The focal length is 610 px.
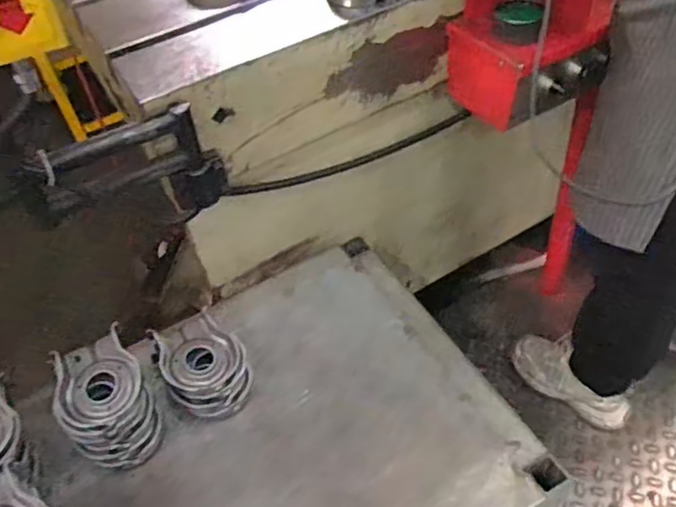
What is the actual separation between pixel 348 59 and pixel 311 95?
0.233 ft

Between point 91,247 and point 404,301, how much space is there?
0.447 meters

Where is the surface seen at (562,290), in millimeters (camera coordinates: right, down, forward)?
(515, 84, 1391)

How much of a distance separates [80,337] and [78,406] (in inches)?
6.22

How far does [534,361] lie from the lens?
4.177ft

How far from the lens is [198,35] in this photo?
0.845 meters

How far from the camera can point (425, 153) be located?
1.164 meters

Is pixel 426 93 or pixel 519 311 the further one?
pixel 519 311

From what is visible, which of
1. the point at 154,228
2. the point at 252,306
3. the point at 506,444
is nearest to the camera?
the point at 506,444

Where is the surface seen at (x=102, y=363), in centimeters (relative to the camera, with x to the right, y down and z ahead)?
(-30.9, 14.4, 80.6)

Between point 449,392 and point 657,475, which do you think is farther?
point 657,475

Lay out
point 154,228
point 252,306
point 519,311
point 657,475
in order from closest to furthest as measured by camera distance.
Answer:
point 154,228
point 252,306
point 657,475
point 519,311

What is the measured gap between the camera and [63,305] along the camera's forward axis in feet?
2.813

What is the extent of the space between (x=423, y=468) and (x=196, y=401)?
0.307 meters

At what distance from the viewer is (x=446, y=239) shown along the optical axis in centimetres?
134.3

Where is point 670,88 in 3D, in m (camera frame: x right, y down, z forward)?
(0.381, -0.189, 0.695)

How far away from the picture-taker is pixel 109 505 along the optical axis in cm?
78.3

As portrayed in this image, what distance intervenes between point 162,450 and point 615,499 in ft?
2.747

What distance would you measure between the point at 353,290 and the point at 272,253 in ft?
0.622

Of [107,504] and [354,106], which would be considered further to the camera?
[354,106]

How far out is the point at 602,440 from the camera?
1197 millimetres

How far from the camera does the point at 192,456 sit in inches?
32.31

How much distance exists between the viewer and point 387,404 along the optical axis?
83.0cm
